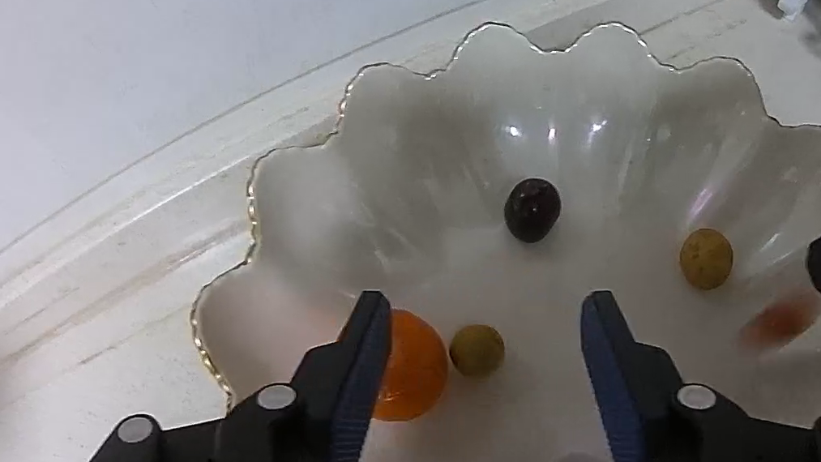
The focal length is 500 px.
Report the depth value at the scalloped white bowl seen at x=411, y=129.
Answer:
Approx. 22.5 cm
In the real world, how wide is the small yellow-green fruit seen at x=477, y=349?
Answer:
Approx. 2.2 cm
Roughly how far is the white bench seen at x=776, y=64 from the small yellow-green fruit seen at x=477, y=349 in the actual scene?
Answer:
Approx. 30.9 cm
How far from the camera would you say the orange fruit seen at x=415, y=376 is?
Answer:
Approx. 17.4 cm
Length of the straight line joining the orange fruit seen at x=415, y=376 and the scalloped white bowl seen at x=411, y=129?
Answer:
Approx. 10.9 cm
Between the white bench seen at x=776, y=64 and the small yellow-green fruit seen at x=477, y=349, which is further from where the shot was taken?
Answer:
The white bench
